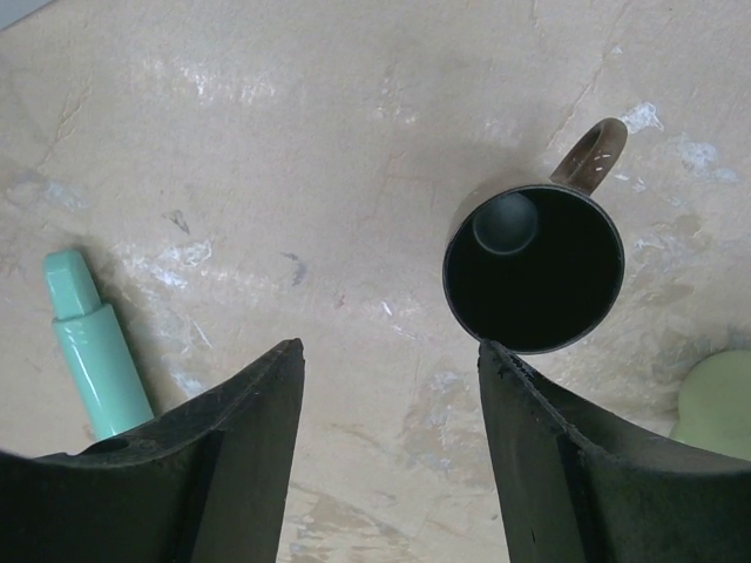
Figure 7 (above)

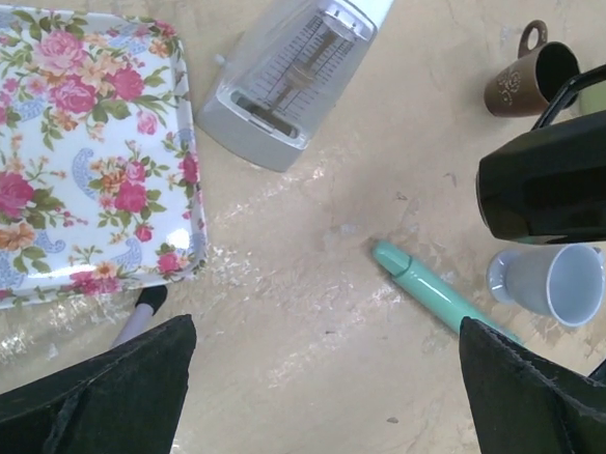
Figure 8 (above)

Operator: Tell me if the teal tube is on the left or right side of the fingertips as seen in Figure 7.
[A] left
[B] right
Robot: A
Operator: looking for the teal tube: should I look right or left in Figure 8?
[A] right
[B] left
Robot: A
